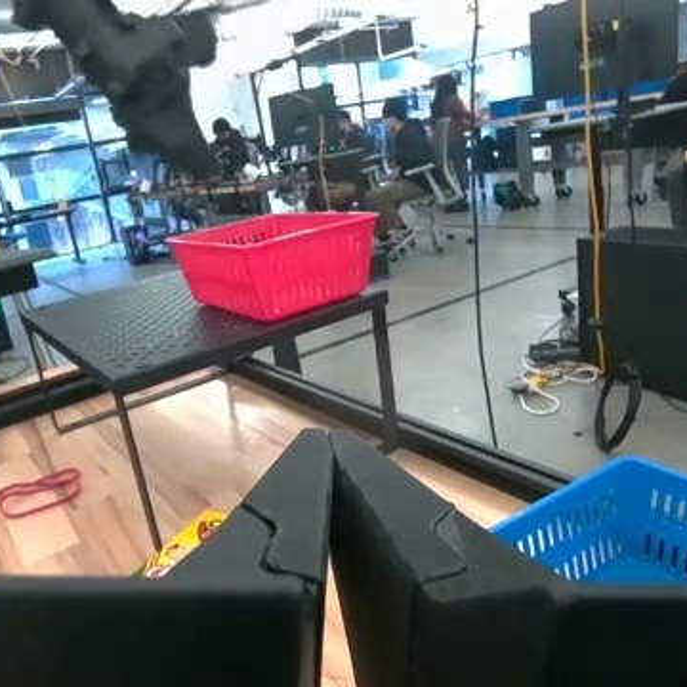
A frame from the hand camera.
Q: How far apart sideways are the gripper tips and the red basket at (x=271, y=266), and in what direction? Answer in a sentence.
A: It's 14 mm to the left.
Q: if the hand moves 200 mm straight ahead, does it still fall short of the red basket at (x=271, y=266)
A: yep
Q: distance left right from fingers to the blue basket at (x=640, y=525)? Answer in a sentence.
A: It's 189 mm to the right.
Q: What advance is still needed to bring the fingertips level with the blue basket at (x=640, y=525)? Tell me briefly.
A: Around 186 mm to go.
Q: In the gripper's frame, what's the up/down move from the current aim to the blue basket at (x=640, y=525)? Answer in a sentence.
A: Move 153 mm down.
